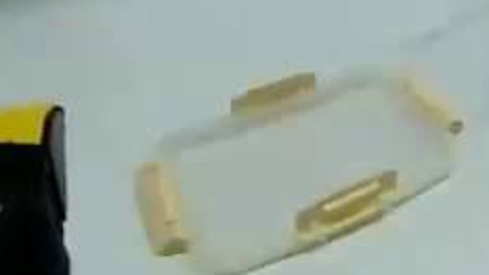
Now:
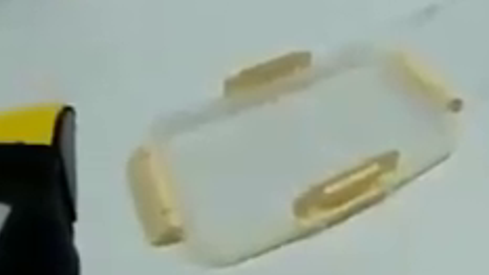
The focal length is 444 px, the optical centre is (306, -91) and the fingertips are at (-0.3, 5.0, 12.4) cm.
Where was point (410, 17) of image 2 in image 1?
[415, 41]
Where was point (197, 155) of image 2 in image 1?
[202, 170]
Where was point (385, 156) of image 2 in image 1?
[384, 175]
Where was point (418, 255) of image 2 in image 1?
[415, 269]
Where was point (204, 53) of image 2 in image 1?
[213, 71]
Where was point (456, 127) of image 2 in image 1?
[456, 147]
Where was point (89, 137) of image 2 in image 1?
[94, 149]
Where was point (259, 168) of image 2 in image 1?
[263, 185]
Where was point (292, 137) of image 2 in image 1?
[296, 155]
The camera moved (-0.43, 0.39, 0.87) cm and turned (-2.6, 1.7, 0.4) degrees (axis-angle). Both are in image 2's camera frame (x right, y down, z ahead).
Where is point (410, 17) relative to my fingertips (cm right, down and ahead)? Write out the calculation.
In image 1: (415, 41)
Lens distortion: small
With the camera's turn undone = (415, 41) rotated by (2.6, -1.7, -0.4) degrees = (401, 18)
Shift in x = 401 − 410 = -9 px, too small to triangulate
Depth by eye ≈ 35.7 cm
Right of the camera ≈ 8.7 cm
Down from the camera ≈ 9.0 cm
Offset = (right, down, depth) − fingertips = (8.7, 9.0, 35.7) − (-0.3, 5.0, 12.4) = (9.0, 4.0, 23.3) cm
Would the fingertips close on that exact spot? no
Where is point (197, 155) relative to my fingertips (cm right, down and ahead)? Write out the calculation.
In image 1: (202, 170)
Lens distortion: too large to triangulate
Depth by eye ≈ 23.5 cm
Right of the camera ≈ -6.7 cm
Down from the camera ≈ 15.0 cm
Offset = (right, down, depth) − fingertips = (-6.7, 15.0, 23.5) − (-0.3, 5.0, 12.4) = (-6.4, 10.0, 11.1) cm
Would the fingertips close on that exact spot? no
